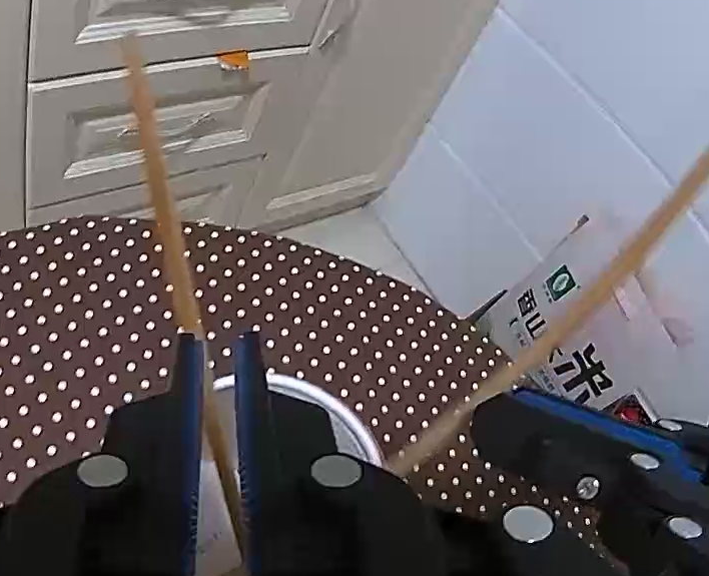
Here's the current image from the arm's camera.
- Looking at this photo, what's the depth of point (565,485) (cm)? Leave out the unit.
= 13.0
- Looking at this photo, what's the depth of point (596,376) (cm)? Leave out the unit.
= 91.0
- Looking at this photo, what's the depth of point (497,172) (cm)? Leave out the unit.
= 114.6
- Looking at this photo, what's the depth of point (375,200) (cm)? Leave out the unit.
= 142.1
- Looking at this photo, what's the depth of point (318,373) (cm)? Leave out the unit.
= 33.4
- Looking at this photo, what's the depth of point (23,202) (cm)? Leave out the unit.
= 72.6
